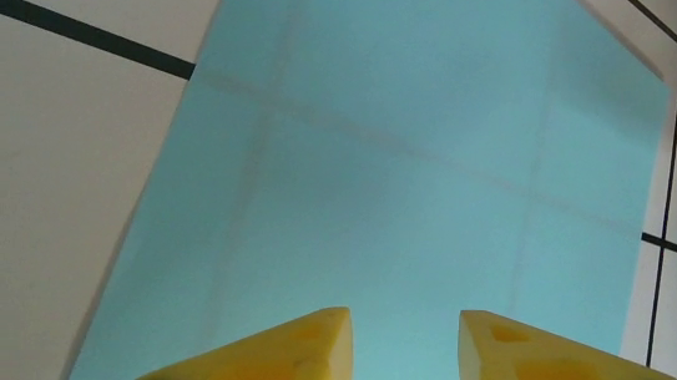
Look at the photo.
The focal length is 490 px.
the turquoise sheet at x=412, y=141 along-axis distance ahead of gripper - 62 millimeters
